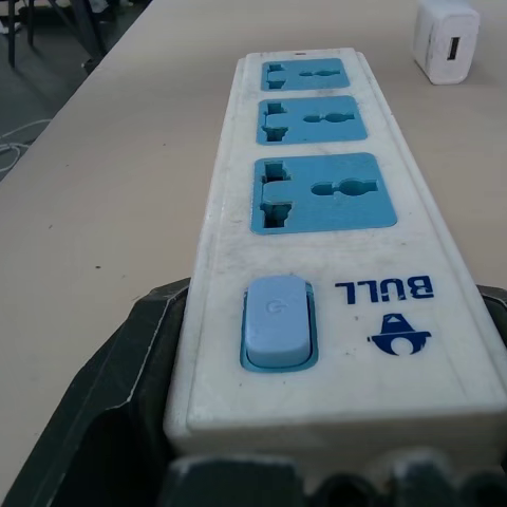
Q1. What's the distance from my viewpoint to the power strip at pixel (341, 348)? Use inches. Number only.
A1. 2.7

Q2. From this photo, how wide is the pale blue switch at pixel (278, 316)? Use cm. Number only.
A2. 1.0

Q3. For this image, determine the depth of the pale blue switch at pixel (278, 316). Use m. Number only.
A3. 0.069

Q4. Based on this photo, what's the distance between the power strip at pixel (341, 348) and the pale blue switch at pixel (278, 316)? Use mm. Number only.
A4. 12

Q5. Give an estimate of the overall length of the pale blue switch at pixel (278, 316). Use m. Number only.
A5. 0.016

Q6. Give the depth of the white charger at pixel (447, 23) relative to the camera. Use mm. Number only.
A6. 218

